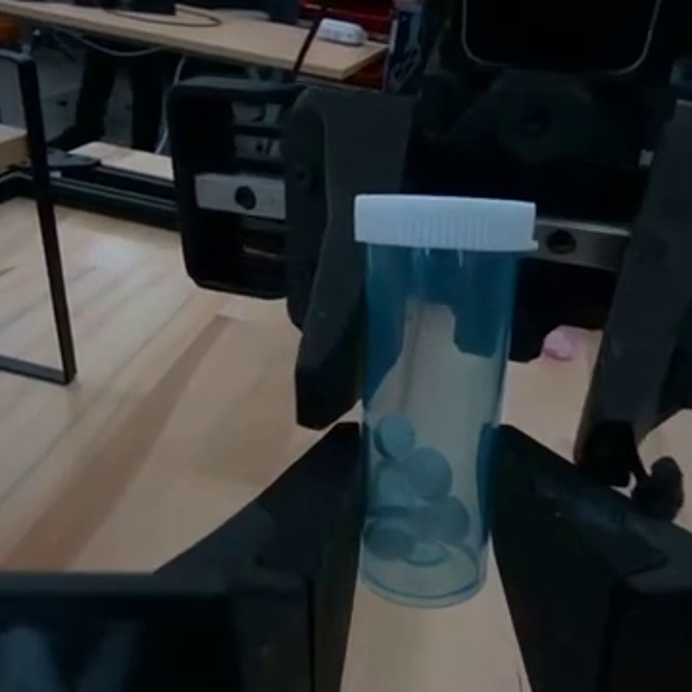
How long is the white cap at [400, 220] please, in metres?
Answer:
Around 0.026 m.
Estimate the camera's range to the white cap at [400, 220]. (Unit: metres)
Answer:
Around 0.088 m.
